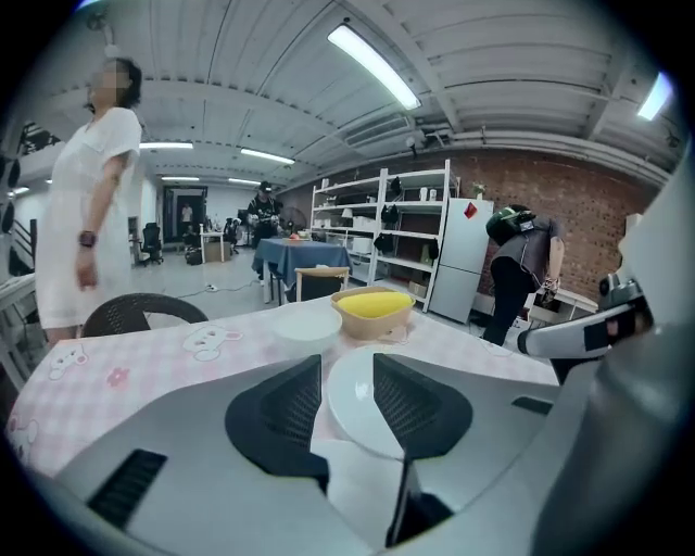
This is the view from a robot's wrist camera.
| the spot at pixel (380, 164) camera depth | 314 cm. |
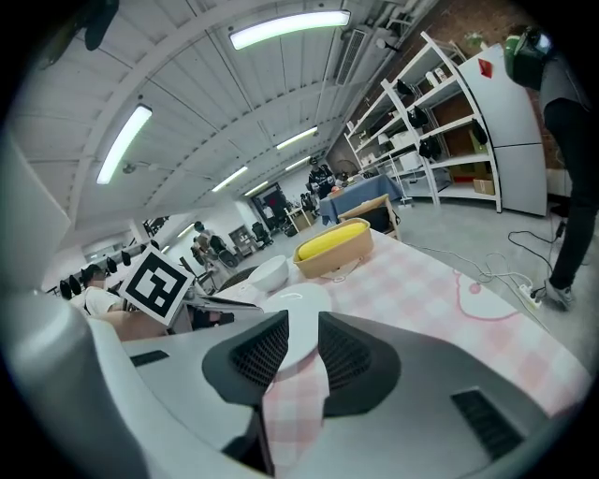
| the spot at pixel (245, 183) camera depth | 507 cm. |
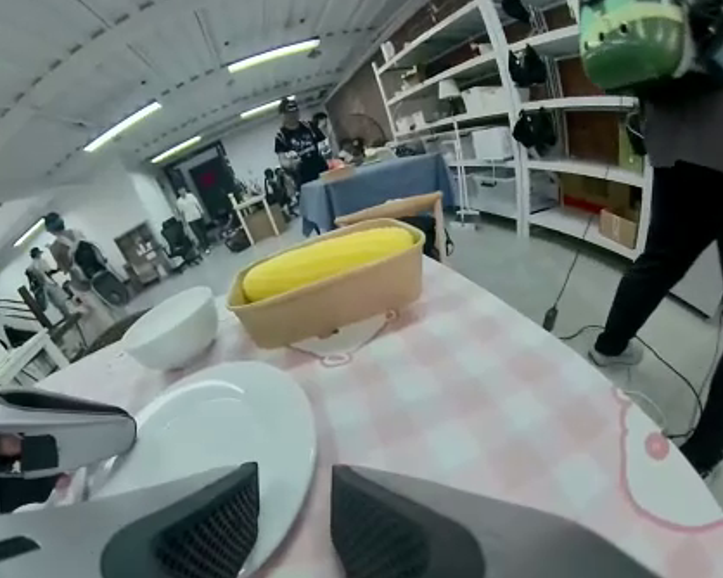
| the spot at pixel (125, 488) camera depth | 9 cm. |
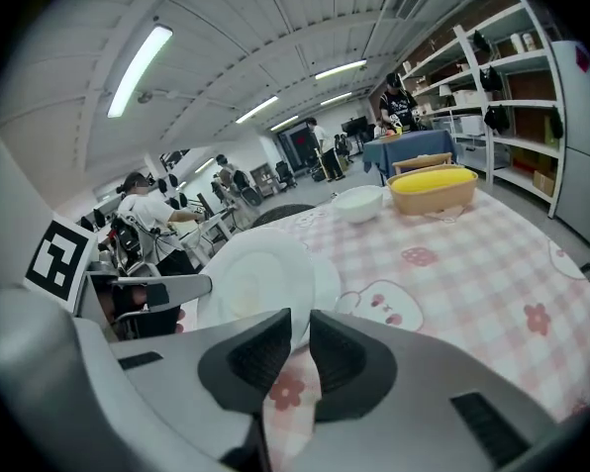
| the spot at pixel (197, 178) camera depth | 481 cm. |
